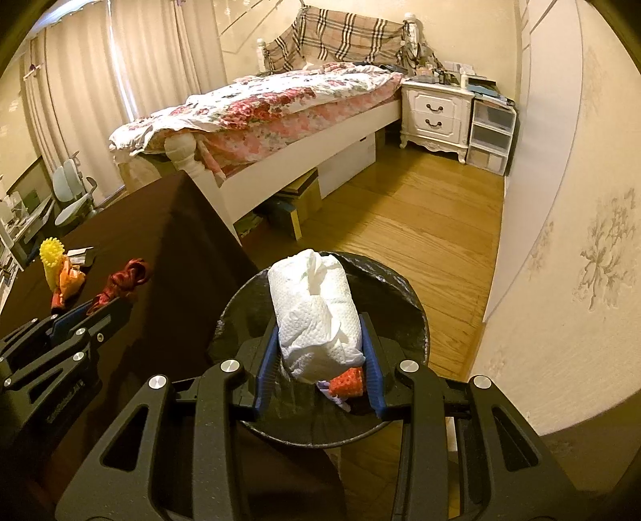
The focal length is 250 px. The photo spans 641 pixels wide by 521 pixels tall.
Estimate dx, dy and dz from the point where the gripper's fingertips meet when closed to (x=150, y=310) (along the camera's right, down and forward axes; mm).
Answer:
(-147, 7, 40)

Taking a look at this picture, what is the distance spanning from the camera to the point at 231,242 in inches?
19.85

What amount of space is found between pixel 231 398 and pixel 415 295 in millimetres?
265

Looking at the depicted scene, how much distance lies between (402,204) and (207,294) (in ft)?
3.599

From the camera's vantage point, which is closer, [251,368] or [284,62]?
[251,368]

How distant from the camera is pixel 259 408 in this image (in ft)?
0.208

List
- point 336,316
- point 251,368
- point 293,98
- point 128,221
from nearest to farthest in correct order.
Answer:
point 251,368, point 336,316, point 128,221, point 293,98

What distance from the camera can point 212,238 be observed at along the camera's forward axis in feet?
1.408

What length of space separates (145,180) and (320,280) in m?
1.422

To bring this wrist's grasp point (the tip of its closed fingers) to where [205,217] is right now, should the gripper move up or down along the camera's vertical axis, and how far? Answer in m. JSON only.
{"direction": "up", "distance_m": 0.114}

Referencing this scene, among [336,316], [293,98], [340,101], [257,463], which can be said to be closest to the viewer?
[336,316]

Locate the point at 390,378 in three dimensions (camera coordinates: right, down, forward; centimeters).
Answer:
(2.2, 3.9, 7.1)

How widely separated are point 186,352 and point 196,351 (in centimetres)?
2.9

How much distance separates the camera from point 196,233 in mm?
347

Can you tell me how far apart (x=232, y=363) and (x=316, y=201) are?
3.744 ft

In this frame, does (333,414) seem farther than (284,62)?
No

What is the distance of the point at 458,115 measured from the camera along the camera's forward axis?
4.103ft

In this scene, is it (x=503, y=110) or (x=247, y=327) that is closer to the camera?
(x=247, y=327)

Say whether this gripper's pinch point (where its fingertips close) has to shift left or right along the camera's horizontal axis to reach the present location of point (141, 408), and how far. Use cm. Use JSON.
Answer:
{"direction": "left", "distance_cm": 5.5}

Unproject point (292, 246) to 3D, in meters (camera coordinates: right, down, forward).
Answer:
(-0.123, -0.056, 1.056)

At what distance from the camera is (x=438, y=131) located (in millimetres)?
1420

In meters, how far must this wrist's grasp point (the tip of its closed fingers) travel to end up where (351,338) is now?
0.038

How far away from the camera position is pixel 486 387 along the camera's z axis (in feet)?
0.192

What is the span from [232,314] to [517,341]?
0.466 metres

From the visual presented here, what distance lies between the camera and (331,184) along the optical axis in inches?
49.88

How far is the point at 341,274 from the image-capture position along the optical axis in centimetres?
11.1

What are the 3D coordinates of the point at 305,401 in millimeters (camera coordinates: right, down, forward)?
(-19, 177, 271)
